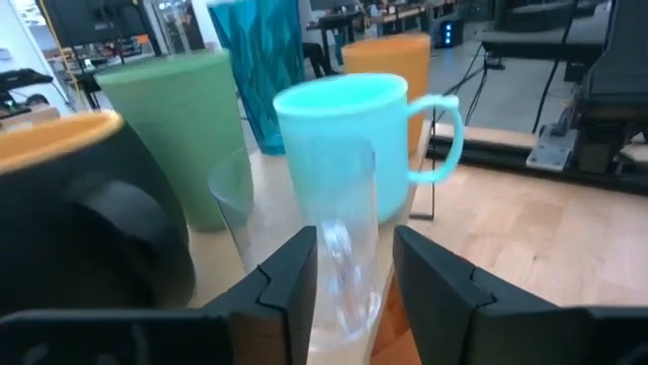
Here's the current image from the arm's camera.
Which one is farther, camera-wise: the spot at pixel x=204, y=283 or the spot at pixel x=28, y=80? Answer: the spot at pixel x=28, y=80
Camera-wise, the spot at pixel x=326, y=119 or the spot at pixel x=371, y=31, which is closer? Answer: the spot at pixel x=326, y=119
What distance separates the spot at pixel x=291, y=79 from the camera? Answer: 33.0 centimeters
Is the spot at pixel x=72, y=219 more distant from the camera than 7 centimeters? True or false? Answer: true
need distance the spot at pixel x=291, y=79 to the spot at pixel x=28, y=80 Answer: 376.6 centimeters
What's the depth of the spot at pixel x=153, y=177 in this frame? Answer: 16.5 centimeters
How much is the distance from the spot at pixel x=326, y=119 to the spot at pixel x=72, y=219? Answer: 12.1 centimeters
